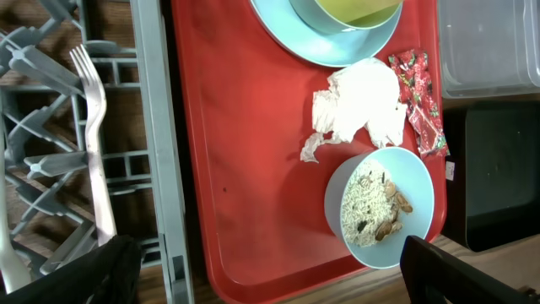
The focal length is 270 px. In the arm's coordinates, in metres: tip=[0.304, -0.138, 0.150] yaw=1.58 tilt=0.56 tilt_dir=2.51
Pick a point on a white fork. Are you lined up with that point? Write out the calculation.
White fork: pixel (94, 143)
Going straight down, the gripper lands at: (207, 189)
Error right in the picture: about -0.079 m
Error up in the picture: about 0.038 m
Picture right, in the arm's axes = (cos(yaw), sin(yaw)) = (cos(1.58), sin(1.58)) = (-0.009, 1.000)
Picture up, in the arm's axes = (-sin(yaw), cos(yaw)) = (-1.000, -0.009)
Move = error right * picture right + error up * picture up = -0.079 * (-0.009, 1.000) + 0.038 * (-1.000, -0.009) = (-0.037, -0.079) m
New position = tip + move = (0.304, -0.138) + (-0.037, -0.079) = (0.267, -0.217) m
Distance to move = sqrt((-0.037)^2 + (-0.079)^2) = 0.087 m
Lined up (within 0.02 m)? 0.087 >= 0.02, so no
